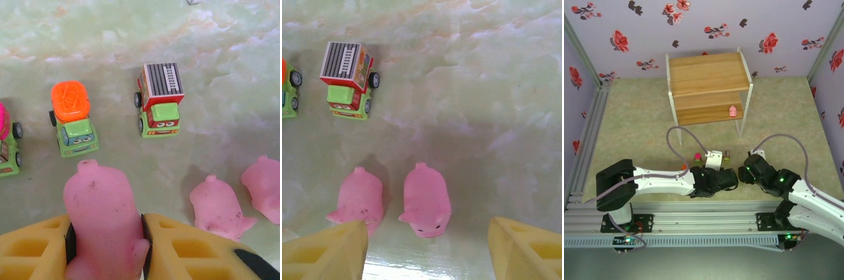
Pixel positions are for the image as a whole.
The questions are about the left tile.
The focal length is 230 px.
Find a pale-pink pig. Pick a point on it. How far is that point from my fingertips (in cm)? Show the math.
Where the fingertips would meet: pixel (109, 211), depth ≈ 9.5 cm
Pale-pink pig: pixel (98, 204), depth ≈ 7.8 cm
Ahead = object depth - fingertip depth = 7.8 - 9.5 = -1.7 cm
Right of the fingertips ≈ -0.4 cm
Down from the fingertips ≈ -0.8 cm
Distance = √(ahead² + right² + down²) = √((-1.7)² + (-0.4)² + (-0.8)²) = 1.9 cm
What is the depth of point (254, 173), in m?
0.167
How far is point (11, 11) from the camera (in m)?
0.224
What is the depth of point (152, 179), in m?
0.180
